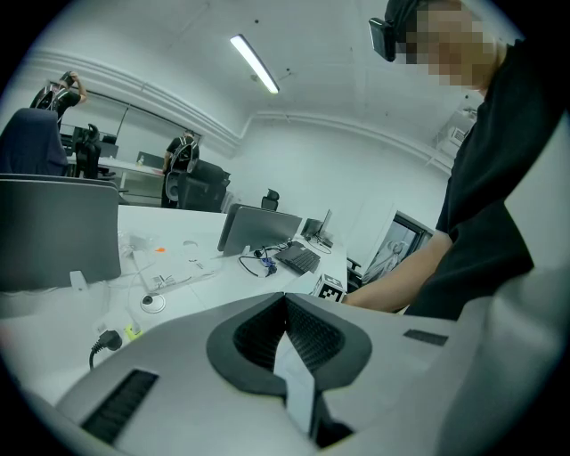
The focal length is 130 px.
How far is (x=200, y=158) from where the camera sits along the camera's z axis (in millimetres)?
2815

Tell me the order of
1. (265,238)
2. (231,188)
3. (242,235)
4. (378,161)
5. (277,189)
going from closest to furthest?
(242,235), (265,238), (378,161), (277,189), (231,188)

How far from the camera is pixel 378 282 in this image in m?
0.299

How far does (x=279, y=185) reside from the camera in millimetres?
2967

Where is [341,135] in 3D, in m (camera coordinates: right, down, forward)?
(1.183, -1.921, 2.363)

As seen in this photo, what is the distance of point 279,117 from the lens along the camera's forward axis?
8.628 feet

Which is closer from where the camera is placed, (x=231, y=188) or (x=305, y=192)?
(x=305, y=192)

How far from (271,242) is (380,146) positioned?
282.5cm

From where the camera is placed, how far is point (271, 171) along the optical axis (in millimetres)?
3051

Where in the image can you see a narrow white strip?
(297, 385)

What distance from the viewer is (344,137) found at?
2.341 m

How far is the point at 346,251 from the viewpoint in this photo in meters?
2.374

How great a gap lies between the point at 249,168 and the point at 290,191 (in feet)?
4.534

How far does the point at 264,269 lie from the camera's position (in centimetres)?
64.6

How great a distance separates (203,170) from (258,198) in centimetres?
217.7

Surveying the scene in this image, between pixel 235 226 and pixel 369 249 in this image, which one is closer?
pixel 235 226

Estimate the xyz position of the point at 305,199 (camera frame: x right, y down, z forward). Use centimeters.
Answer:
(42.1, -58.1, 272.2)

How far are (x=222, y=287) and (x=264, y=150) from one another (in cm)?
347.9
